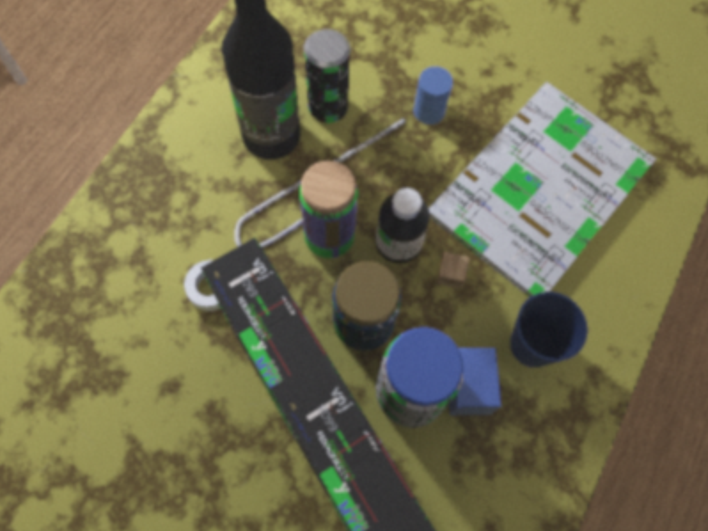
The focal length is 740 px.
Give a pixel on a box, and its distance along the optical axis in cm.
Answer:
(334,434), 63.1 cm

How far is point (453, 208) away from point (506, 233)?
0.070 m

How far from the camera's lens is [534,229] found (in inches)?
35.29

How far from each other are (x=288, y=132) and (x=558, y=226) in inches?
13.60

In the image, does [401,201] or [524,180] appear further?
[524,180]

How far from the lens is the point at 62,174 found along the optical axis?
1.930 m

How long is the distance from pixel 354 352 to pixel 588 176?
36.5 centimetres

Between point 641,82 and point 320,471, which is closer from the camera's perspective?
point 320,471

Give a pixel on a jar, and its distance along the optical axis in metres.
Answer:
(329, 208), 0.758 metres

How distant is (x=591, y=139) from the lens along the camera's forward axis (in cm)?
94.0

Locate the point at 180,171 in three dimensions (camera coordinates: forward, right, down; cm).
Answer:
(92.8, -21.8, -11.8)

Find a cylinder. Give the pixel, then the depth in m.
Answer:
(432, 95), 0.892 m

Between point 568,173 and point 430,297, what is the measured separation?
0.783ft

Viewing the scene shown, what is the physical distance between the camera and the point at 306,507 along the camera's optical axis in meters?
0.802

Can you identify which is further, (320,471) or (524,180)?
(524,180)

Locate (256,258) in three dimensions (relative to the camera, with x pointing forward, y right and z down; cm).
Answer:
(68.0, -8.9, -0.7)

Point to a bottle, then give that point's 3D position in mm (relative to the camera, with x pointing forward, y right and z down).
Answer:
[259,68], at (753, -97, -202)

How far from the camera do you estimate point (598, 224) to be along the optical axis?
2.955 feet

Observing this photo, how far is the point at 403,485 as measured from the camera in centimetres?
61.9

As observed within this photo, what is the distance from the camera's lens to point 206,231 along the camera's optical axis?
902 millimetres

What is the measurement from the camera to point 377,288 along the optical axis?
761 mm
